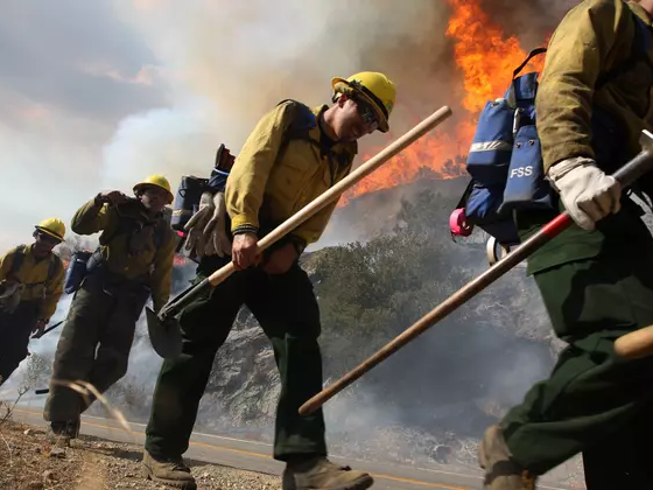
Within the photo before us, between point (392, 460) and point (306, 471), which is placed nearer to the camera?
point (306, 471)

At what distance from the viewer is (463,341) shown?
22950 mm

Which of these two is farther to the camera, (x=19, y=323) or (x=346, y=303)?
(x=346, y=303)

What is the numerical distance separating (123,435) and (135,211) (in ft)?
13.4

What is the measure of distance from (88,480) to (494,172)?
83.5 inches

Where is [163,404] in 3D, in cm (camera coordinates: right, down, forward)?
(-80, 79, 280)

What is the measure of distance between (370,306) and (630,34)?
886 inches

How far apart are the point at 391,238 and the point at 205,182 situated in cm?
2574

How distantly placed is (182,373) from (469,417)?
18669 mm

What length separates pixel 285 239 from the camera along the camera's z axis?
287 centimetres

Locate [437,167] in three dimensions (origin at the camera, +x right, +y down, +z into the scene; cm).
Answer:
(1095, -762, 5516)

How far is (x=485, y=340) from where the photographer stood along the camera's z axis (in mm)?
22916

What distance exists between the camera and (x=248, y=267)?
2.90 m

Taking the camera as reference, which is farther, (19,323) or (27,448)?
(19,323)

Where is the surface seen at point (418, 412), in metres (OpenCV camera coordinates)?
(3.34, 6.10, 20.48)

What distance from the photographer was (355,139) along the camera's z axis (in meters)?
3.06

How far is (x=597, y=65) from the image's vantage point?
1.73 metres

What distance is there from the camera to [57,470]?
2.57m

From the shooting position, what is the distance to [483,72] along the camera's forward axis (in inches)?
1475

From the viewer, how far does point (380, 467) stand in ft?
26.3

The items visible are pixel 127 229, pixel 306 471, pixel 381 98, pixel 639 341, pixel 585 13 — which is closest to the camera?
pixel 639 341

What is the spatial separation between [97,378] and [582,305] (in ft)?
16.6

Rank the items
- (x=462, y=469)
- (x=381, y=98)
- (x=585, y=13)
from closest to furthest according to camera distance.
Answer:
(x=585, y=13) → (x=381, y=98) → (x=462, y=469)
